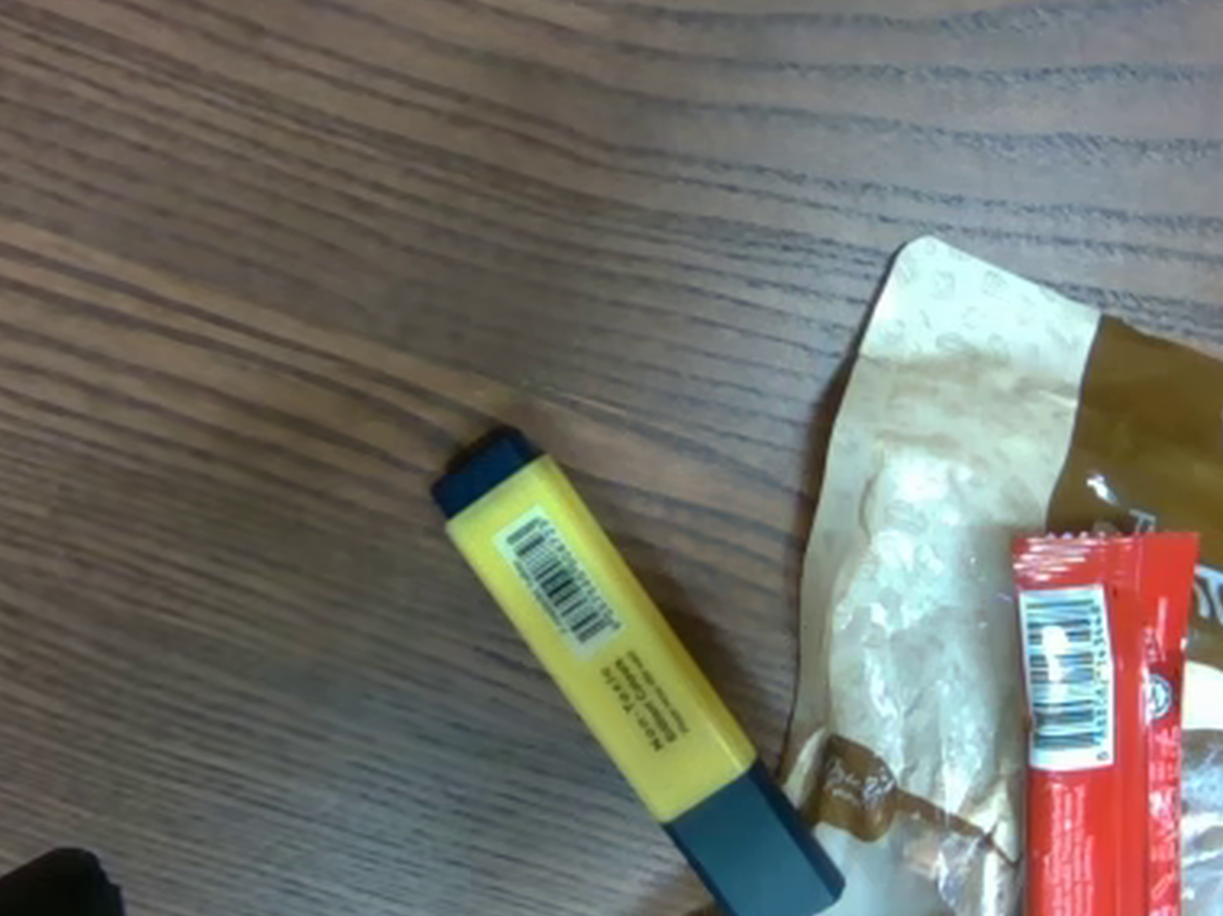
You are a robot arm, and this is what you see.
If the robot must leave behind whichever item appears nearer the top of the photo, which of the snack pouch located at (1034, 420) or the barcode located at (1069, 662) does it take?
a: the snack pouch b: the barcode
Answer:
b: the barcode
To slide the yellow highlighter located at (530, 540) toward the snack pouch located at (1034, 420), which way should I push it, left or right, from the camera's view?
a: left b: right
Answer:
b: right
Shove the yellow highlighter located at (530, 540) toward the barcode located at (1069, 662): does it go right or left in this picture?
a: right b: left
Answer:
a: right
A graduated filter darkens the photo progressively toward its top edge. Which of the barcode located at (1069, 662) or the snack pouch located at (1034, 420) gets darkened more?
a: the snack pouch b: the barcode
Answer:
a: the snack pouch
